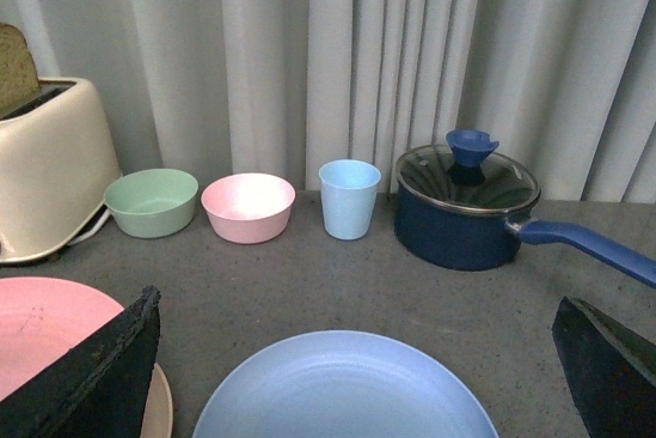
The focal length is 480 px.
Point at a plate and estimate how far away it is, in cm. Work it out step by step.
Position in the image: (331, 407)
Edges: (204, 408), (483, 408)
Apparent span = 483 - 204 = 279 px
Physical span ≈ 21.2 cm
Depth = focal length * physical span / apparent span = 480 * 21.2 / 279 = 36.5 cm
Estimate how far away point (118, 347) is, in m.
0.081
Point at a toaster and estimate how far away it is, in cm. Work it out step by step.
Position in the image: (20, 180)
Edges: (3, 115), (50, 252)
Apparent span = sqrt((50 - 3)^2 + (252 - 115)^2) = 145 px
Physical span ≈ 15.5 cm
Depth = focal length * physical span / apparent span = 480 * 15.5 / 145 = 51.3 cm
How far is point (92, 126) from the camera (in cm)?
60.1
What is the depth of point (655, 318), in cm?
49.0
